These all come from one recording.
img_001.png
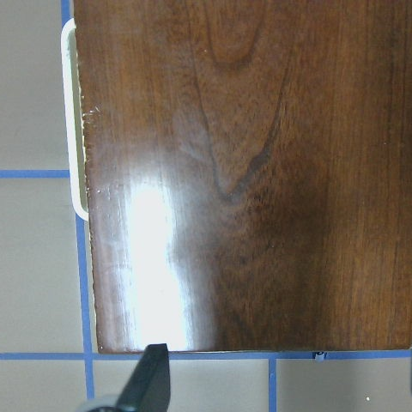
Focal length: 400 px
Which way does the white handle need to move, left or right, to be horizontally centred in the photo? Right.
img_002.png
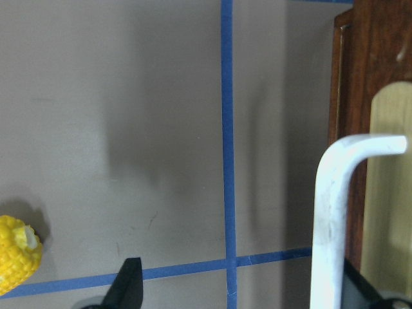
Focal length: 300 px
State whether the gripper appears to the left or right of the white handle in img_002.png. Left.
